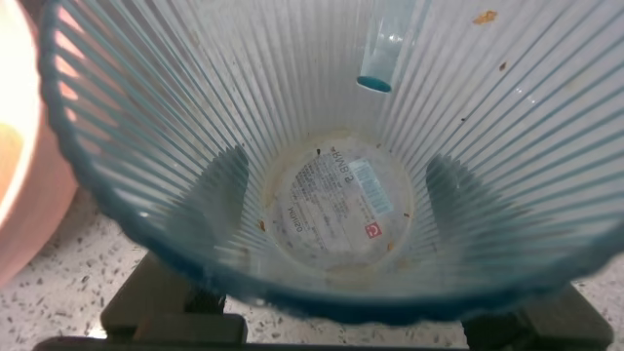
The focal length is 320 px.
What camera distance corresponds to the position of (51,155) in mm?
95

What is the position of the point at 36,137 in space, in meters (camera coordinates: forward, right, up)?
(0.086, -0.075, 0.011)

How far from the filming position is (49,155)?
0.094 metres

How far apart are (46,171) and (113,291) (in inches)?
3.11

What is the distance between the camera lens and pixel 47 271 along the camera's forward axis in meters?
0.146

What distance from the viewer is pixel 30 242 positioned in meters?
0.103

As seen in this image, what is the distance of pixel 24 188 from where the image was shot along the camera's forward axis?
0.086m

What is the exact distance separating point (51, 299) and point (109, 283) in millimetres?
25

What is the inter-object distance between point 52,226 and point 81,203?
42mm

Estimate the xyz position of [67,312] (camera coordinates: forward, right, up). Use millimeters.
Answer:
(144, -111, -61)

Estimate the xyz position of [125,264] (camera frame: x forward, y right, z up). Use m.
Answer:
(0.151, -0.089, -0.041)

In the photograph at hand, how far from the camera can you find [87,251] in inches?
5.90

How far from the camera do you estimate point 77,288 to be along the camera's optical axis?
0.480 feet

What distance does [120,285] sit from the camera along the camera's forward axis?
0.149m

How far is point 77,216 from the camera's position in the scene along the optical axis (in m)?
0.152

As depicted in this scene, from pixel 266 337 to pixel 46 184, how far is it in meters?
0.114
